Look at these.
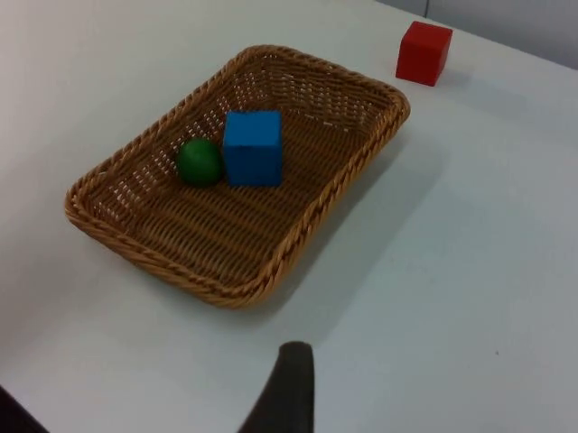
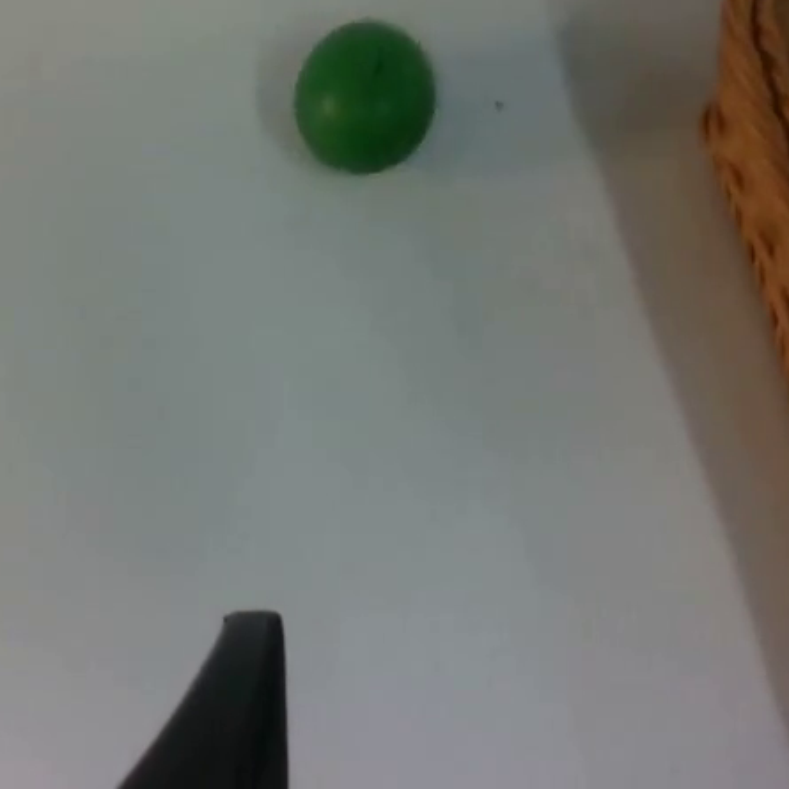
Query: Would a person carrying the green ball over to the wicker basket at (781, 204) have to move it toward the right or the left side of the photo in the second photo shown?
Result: right
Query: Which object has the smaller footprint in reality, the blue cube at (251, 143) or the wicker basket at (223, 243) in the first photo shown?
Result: the blue cube
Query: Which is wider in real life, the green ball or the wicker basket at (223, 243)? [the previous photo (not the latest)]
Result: the wicker basket
